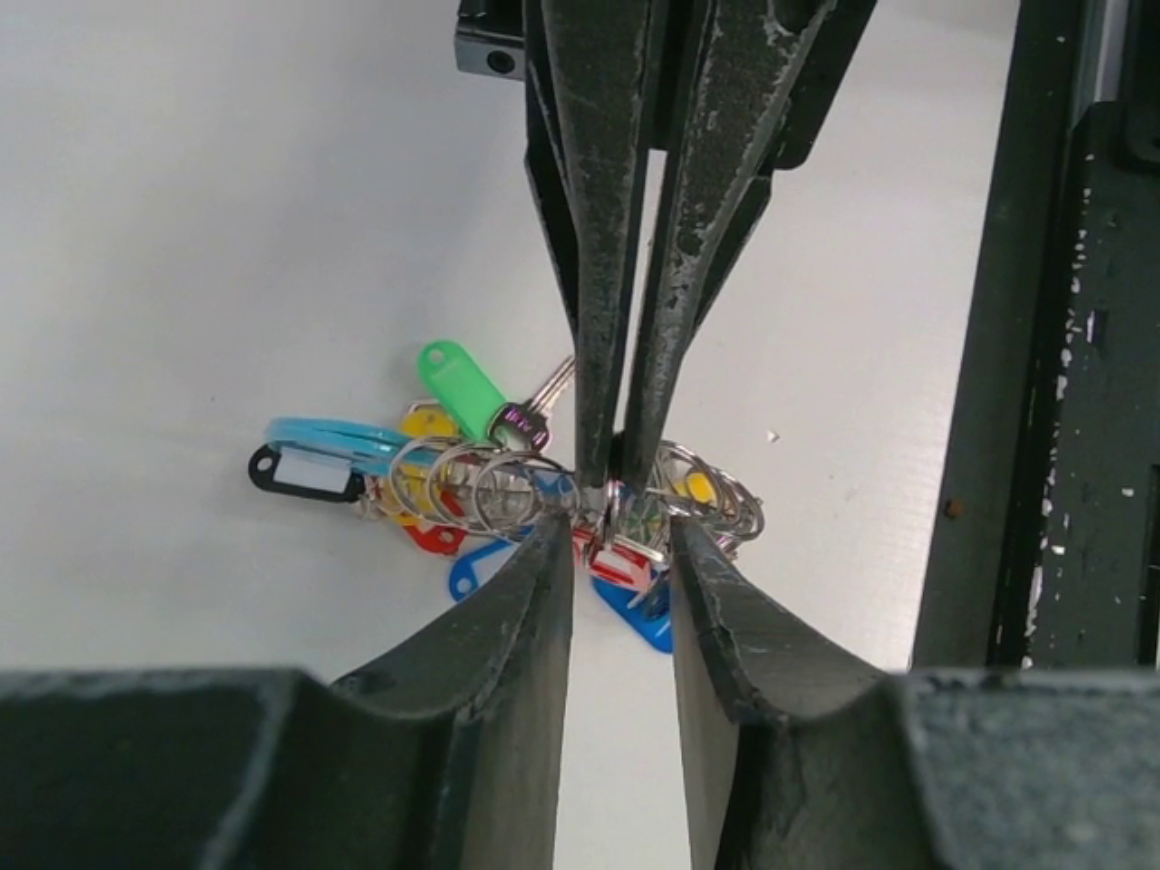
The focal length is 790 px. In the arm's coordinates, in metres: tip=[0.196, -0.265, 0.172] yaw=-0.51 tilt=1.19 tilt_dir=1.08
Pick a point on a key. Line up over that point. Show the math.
Key: at (519, 421)
Where the gripper would land: (641, 611)
Error right in the picture ≈ -0.048 m
Error up in the picture ≈ 0.074 m
Picture right, in the arm's axes = (cos(yaw), sin(yaw)) = (cos(-0.51), sin(-0.51)) = (0.873, -0.488)
Picture up, in the arm's axes = (-sin(yaw), cos(yaw)) = (0.488, 0.873)
Move = error right × picture right + error up × picture up = -0.048 × (0.873, -0.488) + 0.074 × (0.488, 0.873) = (-0.006, 0.088) m
Goal = tip + move = (0.196, -0.265) + (-0.006, 0.088) = (0.190, -0.177) m
Length of the move = √((-0.006)² + 0.088²) = 0.088 m
Lined up already (within 0.02 m)? 0.088 ≥ 0.02, so no
